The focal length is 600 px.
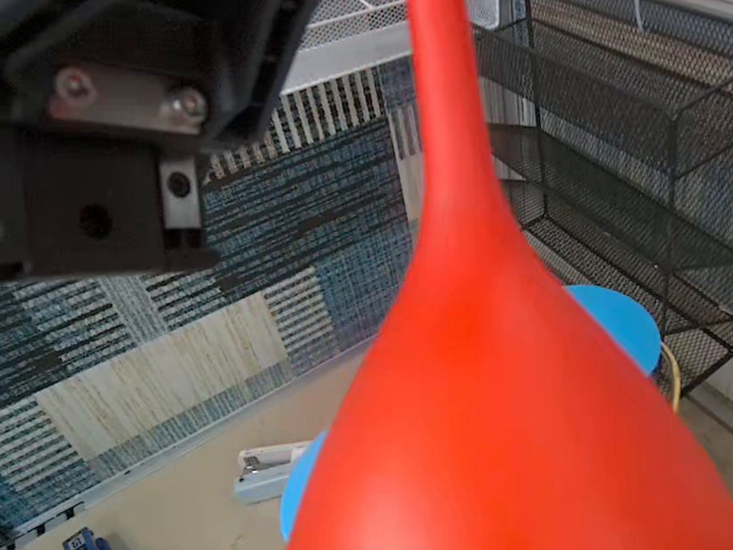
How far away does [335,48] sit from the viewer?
63.5cm

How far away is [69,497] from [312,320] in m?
0.35

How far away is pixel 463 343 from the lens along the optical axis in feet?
0.25

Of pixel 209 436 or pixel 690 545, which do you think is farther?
pixel 209 436

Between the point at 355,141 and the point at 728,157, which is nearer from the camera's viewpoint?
the point at 728,157

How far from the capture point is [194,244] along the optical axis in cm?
15.7

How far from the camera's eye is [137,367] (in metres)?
0.77

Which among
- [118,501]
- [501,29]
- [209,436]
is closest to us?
[501,29]

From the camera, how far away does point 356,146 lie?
2.484 feet

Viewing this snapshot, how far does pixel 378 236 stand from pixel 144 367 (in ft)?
1.04

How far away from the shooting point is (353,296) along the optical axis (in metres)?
0.86

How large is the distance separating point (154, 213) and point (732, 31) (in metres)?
0.45

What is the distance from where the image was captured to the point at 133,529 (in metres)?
0.70

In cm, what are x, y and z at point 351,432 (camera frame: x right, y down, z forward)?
(-0.1, 1.9, 7.8)

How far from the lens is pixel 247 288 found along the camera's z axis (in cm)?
78.3

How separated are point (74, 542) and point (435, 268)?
26.91 inches

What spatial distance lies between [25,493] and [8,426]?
9.5 centimetres

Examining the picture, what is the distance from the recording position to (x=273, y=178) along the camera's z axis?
0.73 m

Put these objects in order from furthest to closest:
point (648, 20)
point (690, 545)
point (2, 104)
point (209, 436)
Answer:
point (209, 436)
point (648, 20)
point (2, 104)
point (690, 545)

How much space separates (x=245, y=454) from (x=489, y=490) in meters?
0.67

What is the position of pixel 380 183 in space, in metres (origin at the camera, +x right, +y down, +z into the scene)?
(0.025, -0.108, 0.793)

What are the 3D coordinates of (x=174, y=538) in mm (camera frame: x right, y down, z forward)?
(-194, 262, 673)

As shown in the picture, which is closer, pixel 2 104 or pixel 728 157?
pixel 2 104
